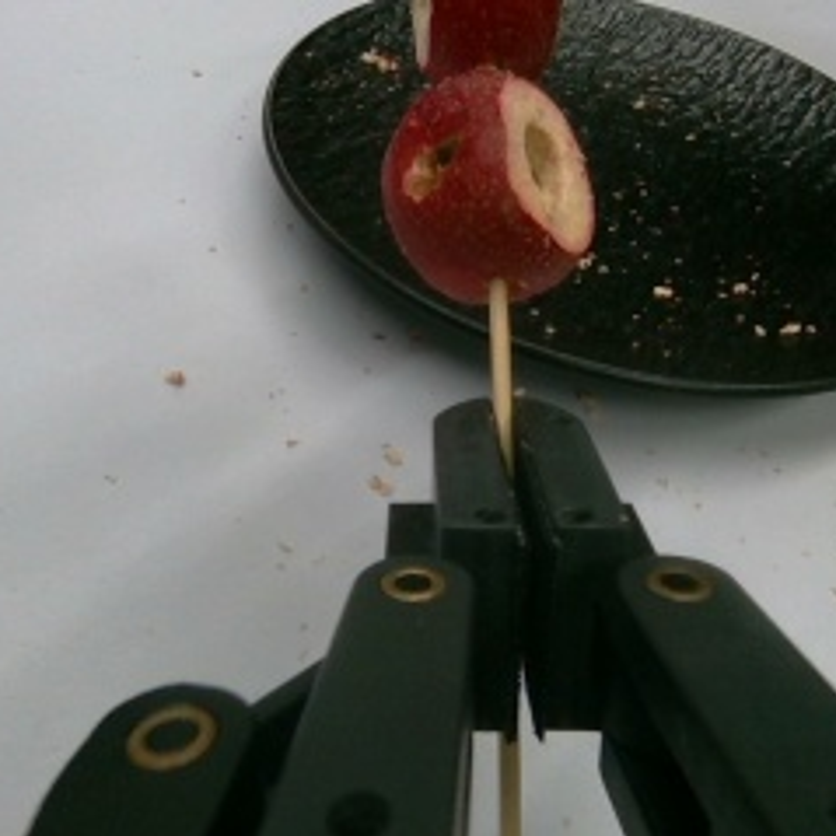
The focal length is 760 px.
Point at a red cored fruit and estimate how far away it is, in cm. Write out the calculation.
Location: (487, 190)
Endpoints: (444, 84), (528, 295)
Apparent size = sqrt((528 - 444)^2 + (295 - 84)^2) = 227 px
True size ≈ 2.8 cm
Distance from the camera = focal length * true size / apparent size = 760 * 2.8 / 227 = 9.4 cm
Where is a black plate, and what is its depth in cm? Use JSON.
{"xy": [774, 281], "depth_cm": 20.9}
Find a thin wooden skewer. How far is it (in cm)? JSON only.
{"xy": [501, 400], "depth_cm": 10.1}
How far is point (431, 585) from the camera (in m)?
0.073
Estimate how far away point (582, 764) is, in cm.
12.5
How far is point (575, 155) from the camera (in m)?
0.094
